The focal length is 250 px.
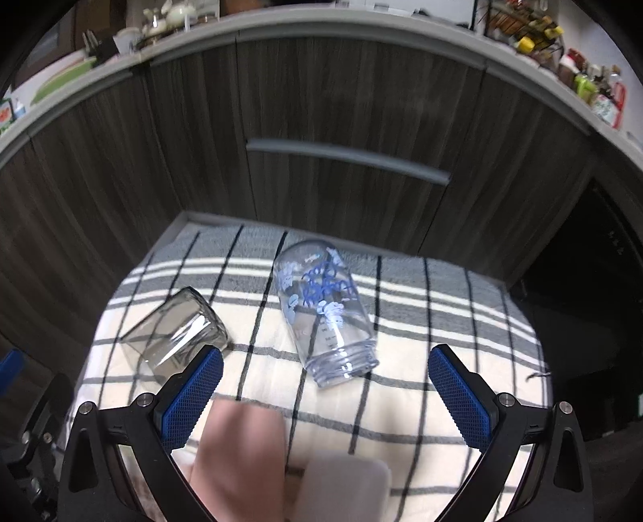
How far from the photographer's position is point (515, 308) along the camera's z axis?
26.8 cm

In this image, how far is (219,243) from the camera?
311 mm

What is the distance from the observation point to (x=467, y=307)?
267 millimetres

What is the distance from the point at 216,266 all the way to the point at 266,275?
0.224ft

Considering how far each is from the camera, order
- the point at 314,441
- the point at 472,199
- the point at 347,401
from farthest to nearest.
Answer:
the point at 472,199
the point at 347,401
the point at 314,441

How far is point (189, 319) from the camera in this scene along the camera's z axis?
0.19m

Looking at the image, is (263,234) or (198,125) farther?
(198,125)

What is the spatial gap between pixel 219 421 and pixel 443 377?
0.481 ft

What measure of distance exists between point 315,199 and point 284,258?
0.58m

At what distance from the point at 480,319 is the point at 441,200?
0.48m

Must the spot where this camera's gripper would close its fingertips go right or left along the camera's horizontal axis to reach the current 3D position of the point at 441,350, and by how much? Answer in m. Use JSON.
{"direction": "right", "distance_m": 0.050}

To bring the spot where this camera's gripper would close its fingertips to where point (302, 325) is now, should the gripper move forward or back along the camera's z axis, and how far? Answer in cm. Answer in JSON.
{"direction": "forward", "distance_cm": 6.2}

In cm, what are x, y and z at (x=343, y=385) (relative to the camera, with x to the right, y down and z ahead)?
(1.7, 10.1, 21.4)

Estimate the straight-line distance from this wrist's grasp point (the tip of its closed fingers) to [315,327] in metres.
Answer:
0.06

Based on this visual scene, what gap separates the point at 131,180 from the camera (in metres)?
0.61

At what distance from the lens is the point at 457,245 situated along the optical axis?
73.7 centimetres

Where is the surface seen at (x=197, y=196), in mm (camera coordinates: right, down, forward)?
(-514, -317, 865)

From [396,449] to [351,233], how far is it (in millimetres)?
720

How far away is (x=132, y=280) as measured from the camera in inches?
10.54

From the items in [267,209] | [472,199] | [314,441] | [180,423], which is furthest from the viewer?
[267,209]

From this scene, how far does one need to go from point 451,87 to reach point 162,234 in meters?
1.10

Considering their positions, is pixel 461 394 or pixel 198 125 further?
pixel 198 125

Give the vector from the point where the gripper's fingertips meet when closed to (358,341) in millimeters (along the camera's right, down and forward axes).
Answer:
(24, 13, 54)

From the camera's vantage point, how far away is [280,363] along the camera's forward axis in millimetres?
224

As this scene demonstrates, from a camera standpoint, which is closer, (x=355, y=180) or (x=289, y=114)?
(x=289, y=114)

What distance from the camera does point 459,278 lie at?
29.4 centimetres

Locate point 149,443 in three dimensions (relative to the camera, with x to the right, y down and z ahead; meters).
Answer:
(-0.048, 0.046, 0.043)
